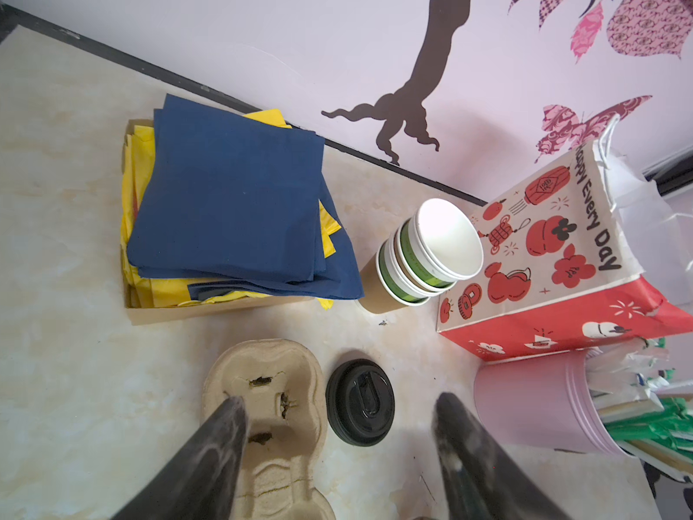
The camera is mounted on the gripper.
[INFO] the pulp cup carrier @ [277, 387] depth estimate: 30.2 centimeters
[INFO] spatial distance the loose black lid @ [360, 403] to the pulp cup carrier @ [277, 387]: 10.2 centimeters
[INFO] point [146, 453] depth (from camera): 26.5 centimeters
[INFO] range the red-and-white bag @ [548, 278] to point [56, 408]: 50.1 centimeters
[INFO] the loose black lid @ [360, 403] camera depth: 34.3 centimeters
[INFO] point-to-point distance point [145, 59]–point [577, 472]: 92.4 centimeters
